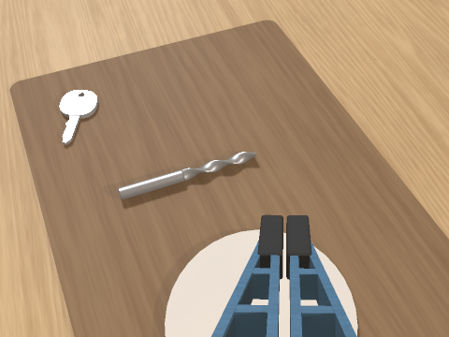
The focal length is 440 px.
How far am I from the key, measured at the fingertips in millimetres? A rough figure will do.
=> 206 mm
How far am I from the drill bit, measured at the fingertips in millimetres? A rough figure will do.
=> 136 mm
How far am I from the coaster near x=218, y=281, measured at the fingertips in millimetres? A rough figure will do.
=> 103 mm
